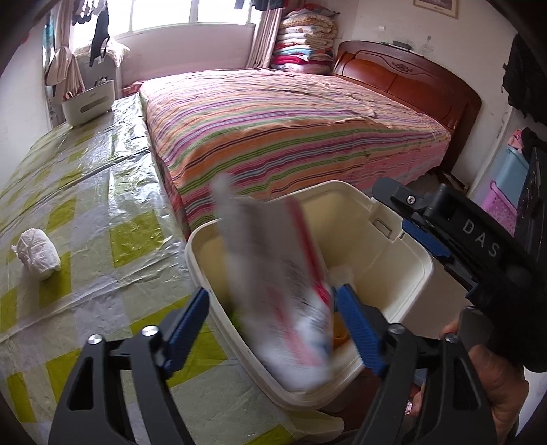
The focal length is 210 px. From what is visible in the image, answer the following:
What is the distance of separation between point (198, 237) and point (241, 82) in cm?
85.4

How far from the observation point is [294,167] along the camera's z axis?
1.405 feet

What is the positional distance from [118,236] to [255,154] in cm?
26.1

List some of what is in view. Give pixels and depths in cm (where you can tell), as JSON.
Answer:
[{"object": "cream bin", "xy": [393, 240], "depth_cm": 22.9}, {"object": "crumpled white wad", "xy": [36, 253]}, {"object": "plastic-covered checked desk", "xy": [103, 212], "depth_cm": 18.6}]

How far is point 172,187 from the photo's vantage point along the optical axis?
0.967ft

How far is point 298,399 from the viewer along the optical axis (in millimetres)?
96

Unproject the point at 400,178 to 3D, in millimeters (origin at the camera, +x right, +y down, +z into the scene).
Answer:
(619, -263, 867)

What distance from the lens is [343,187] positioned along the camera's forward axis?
25.9cm

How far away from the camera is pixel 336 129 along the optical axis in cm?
45.4

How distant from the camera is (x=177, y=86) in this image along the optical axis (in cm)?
68.6

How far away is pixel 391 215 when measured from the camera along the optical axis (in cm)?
23.3

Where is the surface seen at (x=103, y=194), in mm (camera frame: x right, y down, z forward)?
(-225, -51, 206)

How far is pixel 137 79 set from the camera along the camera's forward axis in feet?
5.18

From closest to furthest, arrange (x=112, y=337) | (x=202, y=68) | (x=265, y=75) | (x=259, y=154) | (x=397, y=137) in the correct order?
(x=112, y=337), (x=259, y=154), (x=397, y=137), (x=265, y=75), (x=202, y=68)

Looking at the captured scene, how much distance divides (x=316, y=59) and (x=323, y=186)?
2548 mm

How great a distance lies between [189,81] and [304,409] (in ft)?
3.74

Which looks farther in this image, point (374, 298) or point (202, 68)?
point (202, 68)

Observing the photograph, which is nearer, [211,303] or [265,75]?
[211,303]
